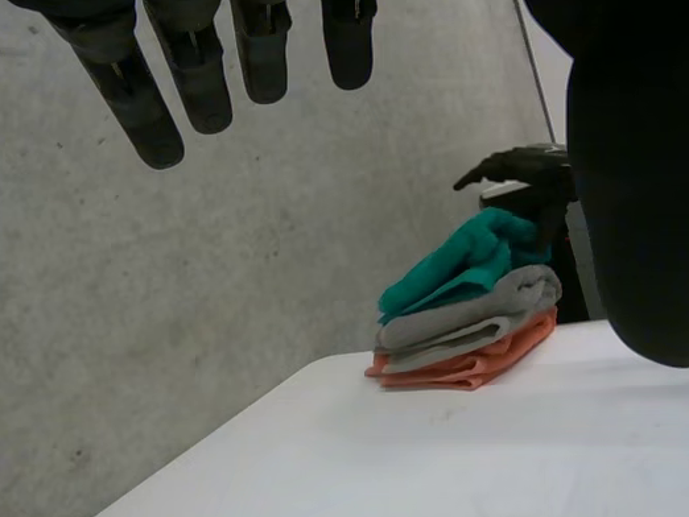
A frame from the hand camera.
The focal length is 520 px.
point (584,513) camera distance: 33.8 cm
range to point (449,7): 182.5 cm
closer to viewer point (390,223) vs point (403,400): point (403,400)
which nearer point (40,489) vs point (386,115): point (40,489)
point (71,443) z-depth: 62.1 cm
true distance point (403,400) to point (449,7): 161.8 cm
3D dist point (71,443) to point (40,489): 5.7 cm
